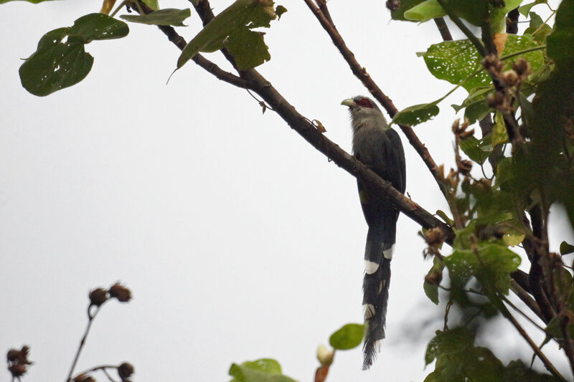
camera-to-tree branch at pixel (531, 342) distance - 1.39m
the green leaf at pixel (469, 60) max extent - 0.21m
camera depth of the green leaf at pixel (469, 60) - 1.66m
